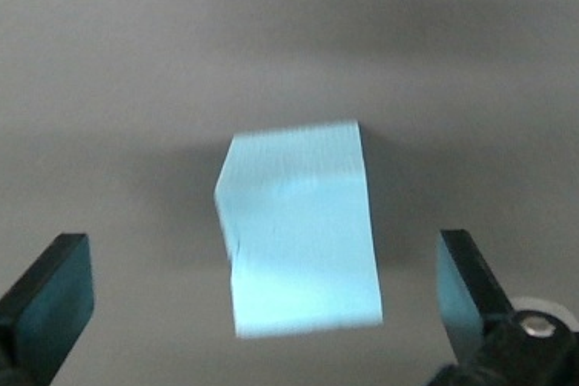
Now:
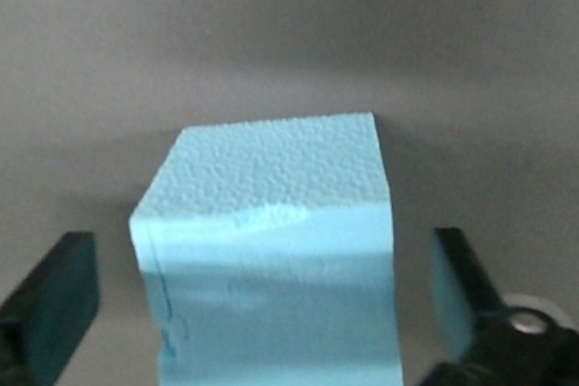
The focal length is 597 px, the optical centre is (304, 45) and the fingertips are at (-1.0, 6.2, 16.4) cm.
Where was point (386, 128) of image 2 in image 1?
[374, 131]
